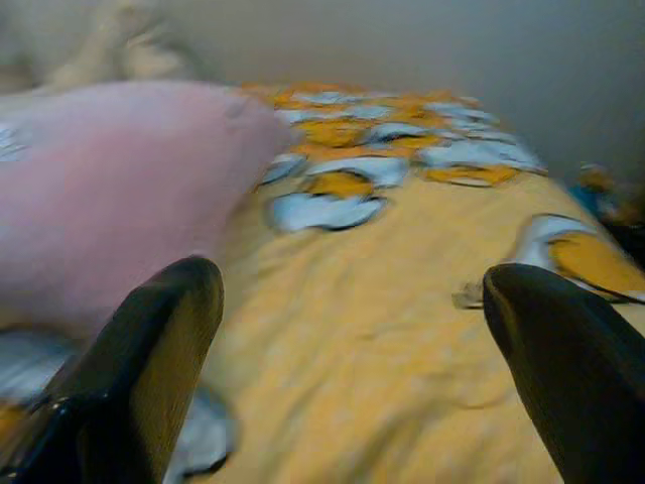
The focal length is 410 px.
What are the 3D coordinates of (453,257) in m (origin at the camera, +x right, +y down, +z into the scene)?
(0.120, 0.018, 0.376)

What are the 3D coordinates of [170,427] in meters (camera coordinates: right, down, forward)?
(-0.027, 0.033, 0.073)

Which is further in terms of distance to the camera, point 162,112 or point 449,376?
point 162,112

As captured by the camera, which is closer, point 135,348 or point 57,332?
point 135,348

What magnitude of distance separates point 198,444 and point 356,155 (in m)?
0.49

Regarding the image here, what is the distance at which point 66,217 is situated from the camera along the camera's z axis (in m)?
0.26

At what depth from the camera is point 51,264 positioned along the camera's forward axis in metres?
0.25

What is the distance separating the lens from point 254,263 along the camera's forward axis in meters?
0.37

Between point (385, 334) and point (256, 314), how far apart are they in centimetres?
10.0

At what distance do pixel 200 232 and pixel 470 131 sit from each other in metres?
0.66

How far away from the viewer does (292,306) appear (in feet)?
1.07

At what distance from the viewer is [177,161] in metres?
0.33

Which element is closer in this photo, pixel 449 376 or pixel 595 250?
pixel 449 376

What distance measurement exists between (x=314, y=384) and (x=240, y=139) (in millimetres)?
259

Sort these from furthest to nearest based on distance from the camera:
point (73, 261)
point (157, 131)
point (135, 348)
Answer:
point (157, 131) → point (73, 261) → point (135, 348)

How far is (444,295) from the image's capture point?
0.33 metres

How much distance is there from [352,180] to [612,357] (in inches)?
19.19

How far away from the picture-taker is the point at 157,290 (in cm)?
7.7

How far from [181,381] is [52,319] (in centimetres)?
23.9

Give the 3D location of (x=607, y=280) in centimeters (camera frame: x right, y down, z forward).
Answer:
(24.4, 3.6, 35.0)

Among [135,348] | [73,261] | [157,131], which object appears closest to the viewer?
[135,348]

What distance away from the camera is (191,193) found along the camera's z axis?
1.043 feet

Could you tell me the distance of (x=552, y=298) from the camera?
79 mm
